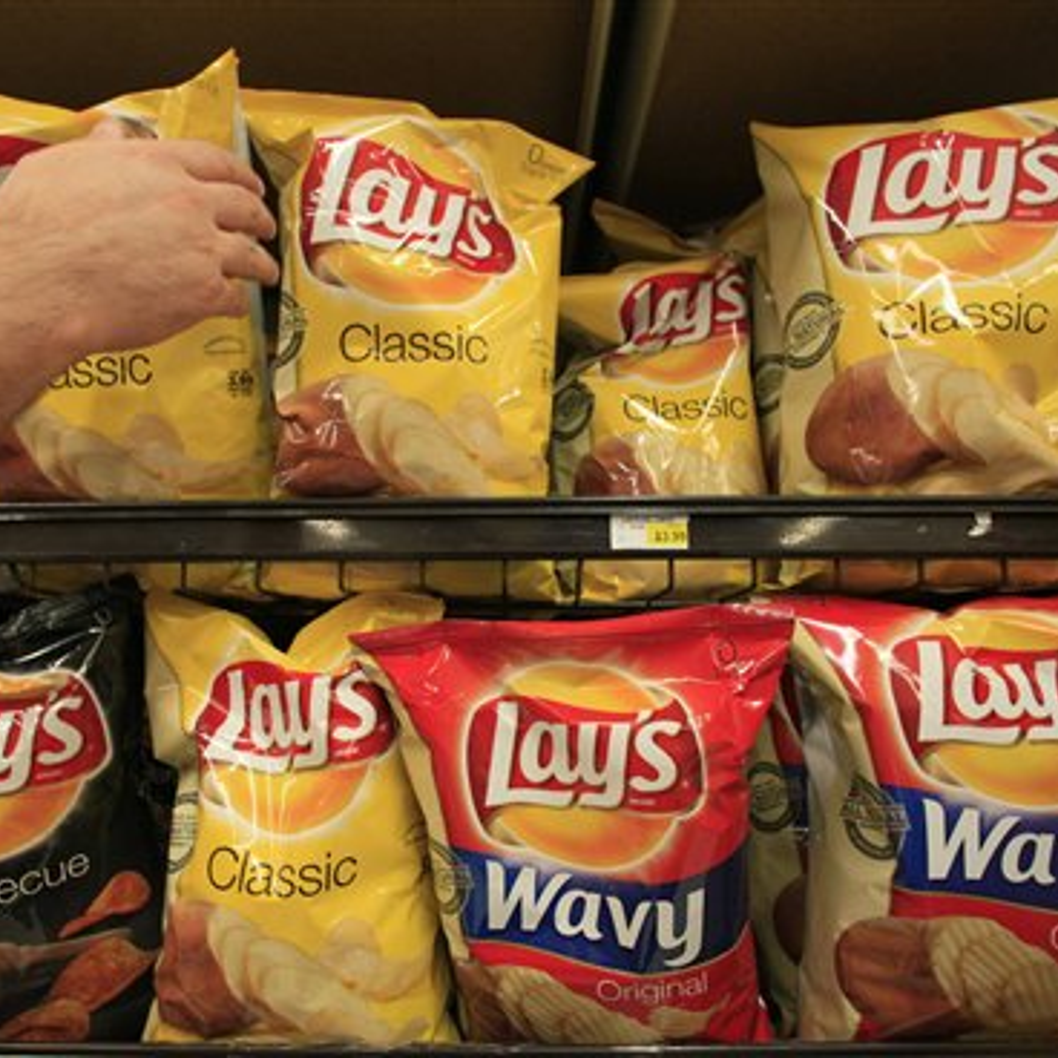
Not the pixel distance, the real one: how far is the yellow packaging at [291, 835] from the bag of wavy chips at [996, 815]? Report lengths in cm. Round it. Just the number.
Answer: 43
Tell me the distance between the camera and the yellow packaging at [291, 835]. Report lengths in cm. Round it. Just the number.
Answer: 80
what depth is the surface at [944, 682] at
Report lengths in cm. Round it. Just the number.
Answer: 80
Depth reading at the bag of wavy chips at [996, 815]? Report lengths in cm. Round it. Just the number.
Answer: 78
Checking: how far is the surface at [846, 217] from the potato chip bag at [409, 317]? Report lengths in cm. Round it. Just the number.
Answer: 30
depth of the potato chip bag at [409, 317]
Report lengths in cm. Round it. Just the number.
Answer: 83
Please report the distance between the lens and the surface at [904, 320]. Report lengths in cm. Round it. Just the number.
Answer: 83
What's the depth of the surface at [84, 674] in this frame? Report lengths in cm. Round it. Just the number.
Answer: 85
